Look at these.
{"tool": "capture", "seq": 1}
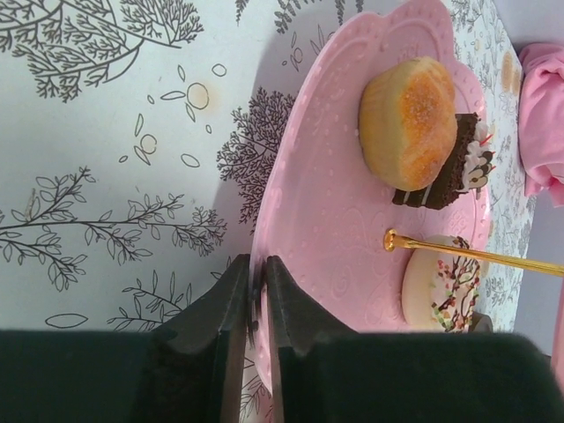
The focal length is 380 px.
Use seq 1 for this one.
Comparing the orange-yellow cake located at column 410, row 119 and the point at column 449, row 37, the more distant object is the point at column 449, row 37.
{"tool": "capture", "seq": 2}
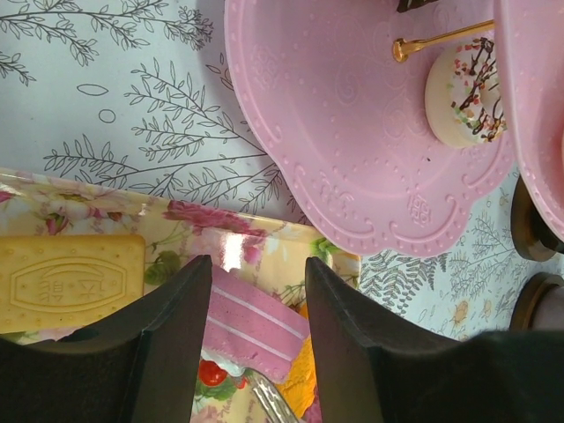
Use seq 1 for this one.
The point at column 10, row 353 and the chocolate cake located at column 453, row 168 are 231 mm apart.
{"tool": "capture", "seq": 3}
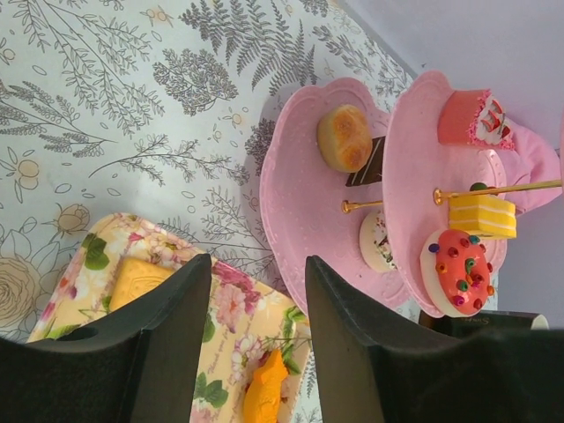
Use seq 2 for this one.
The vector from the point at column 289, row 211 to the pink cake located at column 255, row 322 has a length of 63 mm.
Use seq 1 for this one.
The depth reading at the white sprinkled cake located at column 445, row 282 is 233 mm.
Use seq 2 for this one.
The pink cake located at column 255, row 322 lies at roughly 183 mm from the camera.
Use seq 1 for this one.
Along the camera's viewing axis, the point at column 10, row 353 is 31 mm out.
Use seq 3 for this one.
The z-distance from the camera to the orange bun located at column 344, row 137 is 359 mm.
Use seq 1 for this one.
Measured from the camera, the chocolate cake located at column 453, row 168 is 224 mm away.
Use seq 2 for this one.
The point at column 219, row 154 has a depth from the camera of 183 mm.
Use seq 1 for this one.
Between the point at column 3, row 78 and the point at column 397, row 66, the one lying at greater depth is the point at column 397, row 66.
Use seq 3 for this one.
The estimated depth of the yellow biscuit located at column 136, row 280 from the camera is 239 mm.
